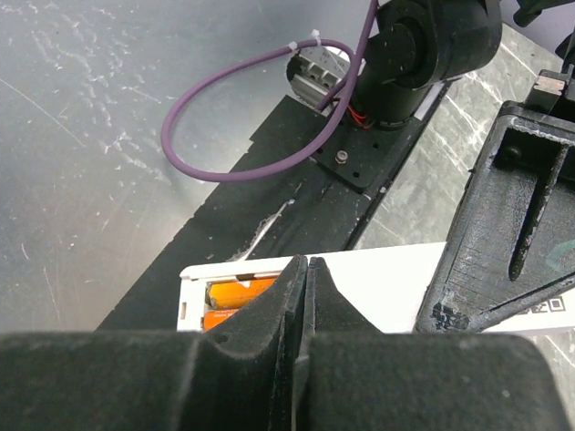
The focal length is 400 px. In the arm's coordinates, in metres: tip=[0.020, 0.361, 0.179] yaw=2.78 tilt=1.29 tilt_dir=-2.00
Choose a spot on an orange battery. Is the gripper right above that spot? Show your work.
Orange battery: at (230, 295)
Going straight down, the gripper lands at: (266, 329)
Offset right in the image ≈ -0.027 m
Offset up in the image ≈ -0.009 m, after correcting for the viewing angle (in raw pixels, the point is above the landing spot)
Image right, in the arm's axes = (cos(yaw), sin(yaw)) = (cos(2.78), sin(2.78)) = (-0.935, 0.354)
Image up, in the arm's axes = (-sin(yaw), cos(yaw)) = (-0.354, -0.935)
Move = offset right × image right + offset up × image up = -0.027 × (-0.935, 0.354) + (-0.009) × (-0.354, -0.935) = (0.028, -0.001) m
Goal = tip + move = (0.020, 0.361) + (0.028, -0.001) = (0.048, 0.360) m
Distance to move = √(0.028² + (-0.001)²) = 0.028 m
Lined up (within 0.02 m)? 0.028 ≥ 0.02, so no
